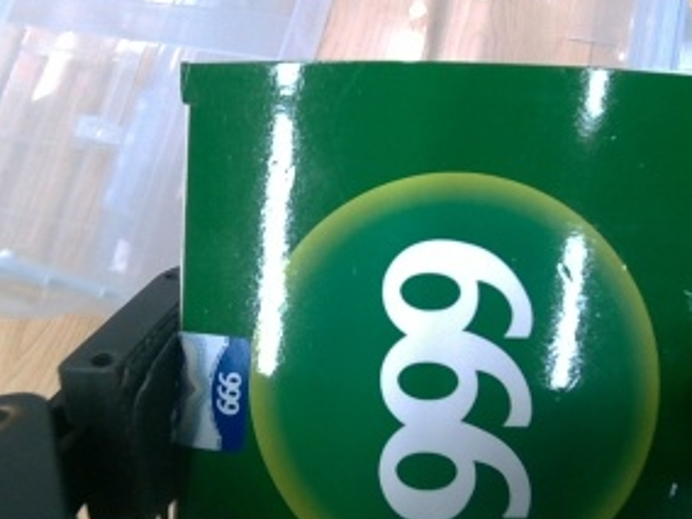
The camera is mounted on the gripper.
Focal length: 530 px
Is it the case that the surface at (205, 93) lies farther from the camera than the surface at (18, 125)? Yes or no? no
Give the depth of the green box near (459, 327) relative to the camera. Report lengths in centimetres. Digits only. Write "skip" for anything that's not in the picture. 7.0
